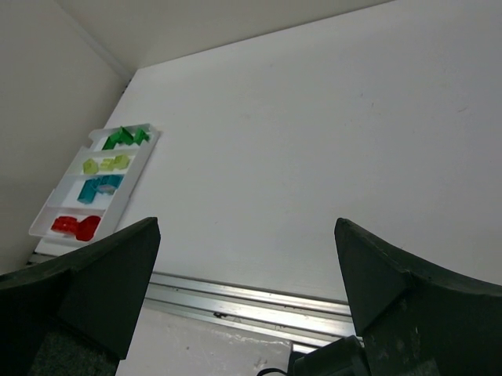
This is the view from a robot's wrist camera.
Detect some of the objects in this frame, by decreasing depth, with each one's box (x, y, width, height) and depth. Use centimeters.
- green plastic block: [102, 136, 14, 14], 89.8 cm
- green plastic block: [83, 158, 15, 17], 86.2 cm
- white compartment tray: [29, 124, 130, 122], 85.4 cm
- green plastic block: [116, 127, 17, 18], 85.1 cm
- green plastic block: [99, 158, 16, 14], 83.5 cm
- green plastic block: [134, 128, 16, 18], 81.8 cm
- green plastic block: [114, 154, 16, 16], 81.2 cm
- blue plastic block: [78, 179, 18, 25], 79.4 cm
- red plastic block: [51, 216, 27, 18], 75.9 cm
- blue plastic block: [97, 175, 26, 19], 74.4 cm
- red plastic block: [76, 215, 25, 26], 70.0 cm

